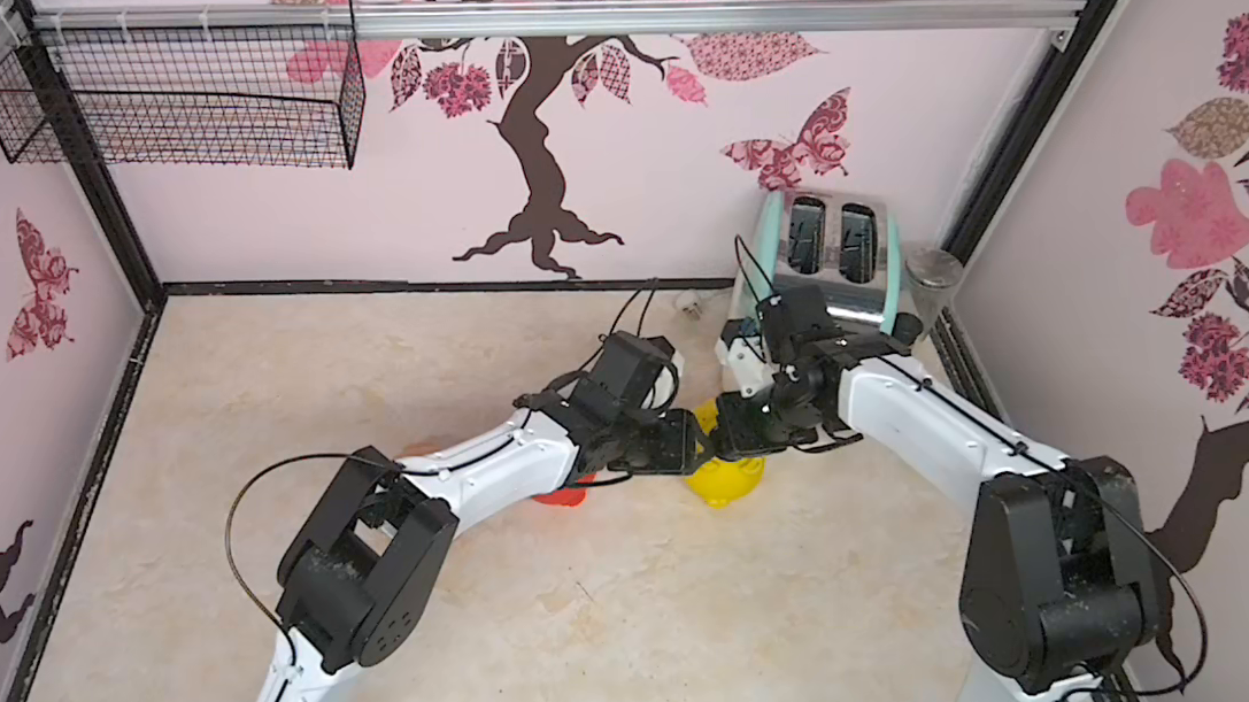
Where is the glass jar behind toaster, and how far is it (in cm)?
(927, 278), 104.4 cm
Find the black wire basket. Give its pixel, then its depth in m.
(47, 95), 0.992 m
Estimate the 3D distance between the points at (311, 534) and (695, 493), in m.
0.553
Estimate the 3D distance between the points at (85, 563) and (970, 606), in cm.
89.6
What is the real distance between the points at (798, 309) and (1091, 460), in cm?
29.5
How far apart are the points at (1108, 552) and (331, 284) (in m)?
1.026
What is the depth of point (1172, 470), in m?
0.835
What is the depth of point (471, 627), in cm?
90.6
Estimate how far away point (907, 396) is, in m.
0.627
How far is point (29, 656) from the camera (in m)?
0.931
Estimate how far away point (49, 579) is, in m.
0.990
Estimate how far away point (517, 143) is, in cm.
112.1
